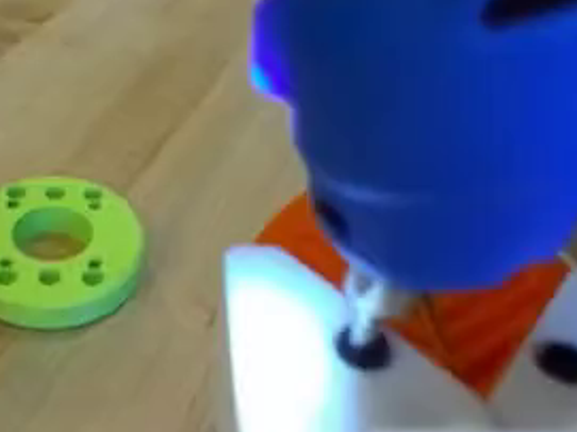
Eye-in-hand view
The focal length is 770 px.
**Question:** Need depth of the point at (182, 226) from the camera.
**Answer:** 411 millimetres

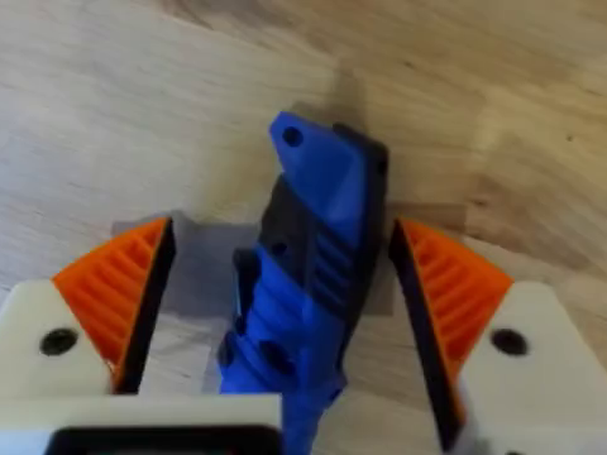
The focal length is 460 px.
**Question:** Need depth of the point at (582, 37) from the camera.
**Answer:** 177 millimetres

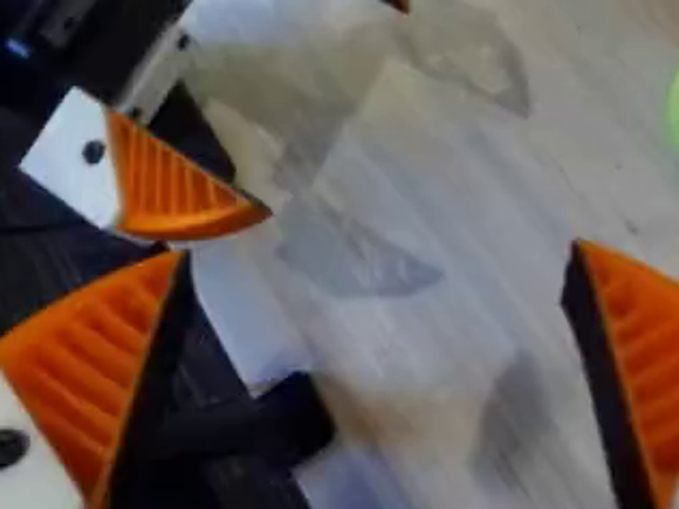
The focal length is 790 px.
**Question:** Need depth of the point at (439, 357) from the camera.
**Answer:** 435 millimetres

